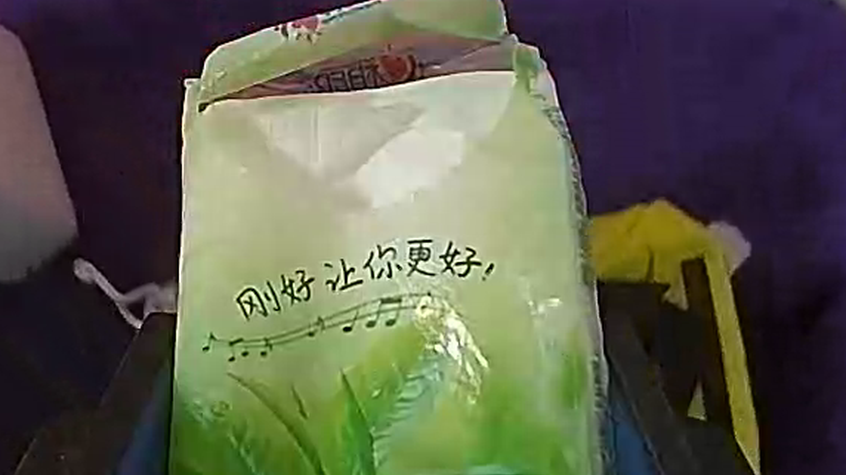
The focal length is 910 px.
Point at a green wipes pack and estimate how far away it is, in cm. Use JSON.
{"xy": [388, 378], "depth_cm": 10.0}
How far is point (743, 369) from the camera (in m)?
0.157
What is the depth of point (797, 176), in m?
0.182
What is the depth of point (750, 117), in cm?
19.9
